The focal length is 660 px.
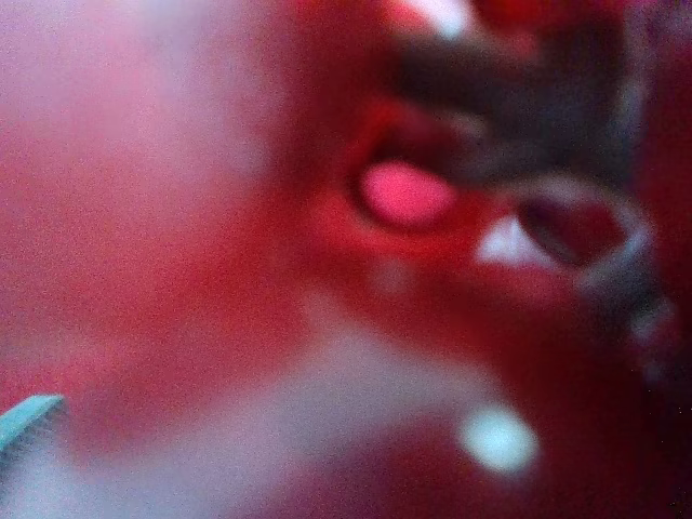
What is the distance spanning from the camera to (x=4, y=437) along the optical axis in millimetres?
93

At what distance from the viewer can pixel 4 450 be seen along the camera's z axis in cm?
9.1

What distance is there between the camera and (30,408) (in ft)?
0.34
